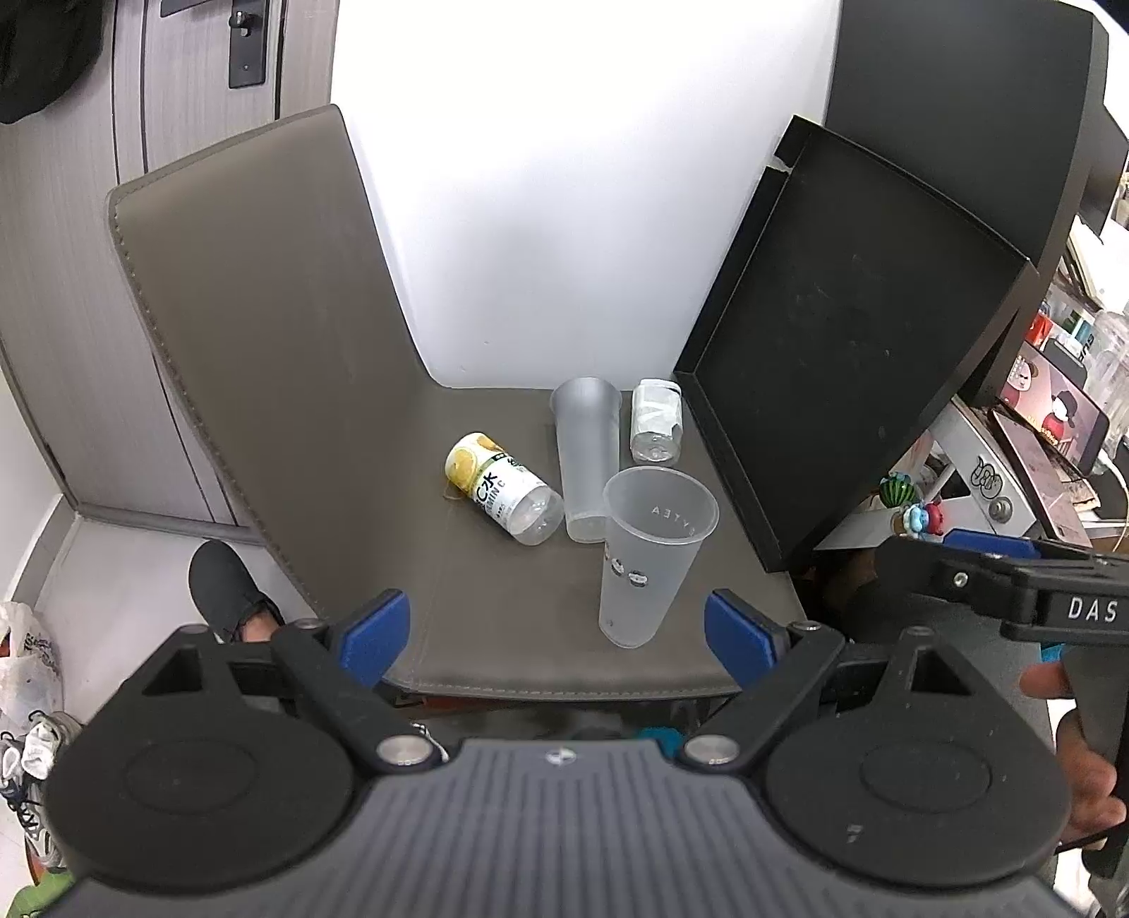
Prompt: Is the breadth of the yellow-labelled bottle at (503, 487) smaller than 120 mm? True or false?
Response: True

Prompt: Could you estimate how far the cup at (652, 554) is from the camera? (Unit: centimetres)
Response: It's 35.2 cm away.

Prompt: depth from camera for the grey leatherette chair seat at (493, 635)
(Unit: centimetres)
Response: Roughly 44.5 cm.

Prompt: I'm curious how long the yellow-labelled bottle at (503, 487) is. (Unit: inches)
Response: Roughly 5.2 in at its longest.

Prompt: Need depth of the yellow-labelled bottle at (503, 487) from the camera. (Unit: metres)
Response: Its depth is about 0.498 m.

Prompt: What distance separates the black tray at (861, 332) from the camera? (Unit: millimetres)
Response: About 442 mm from the camera.

